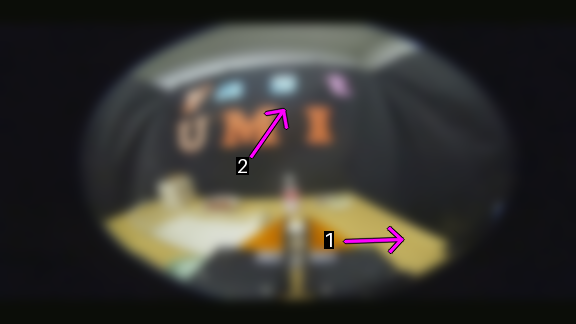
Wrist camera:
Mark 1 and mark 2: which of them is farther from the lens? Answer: mark 2
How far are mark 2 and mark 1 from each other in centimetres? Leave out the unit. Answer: 84.4
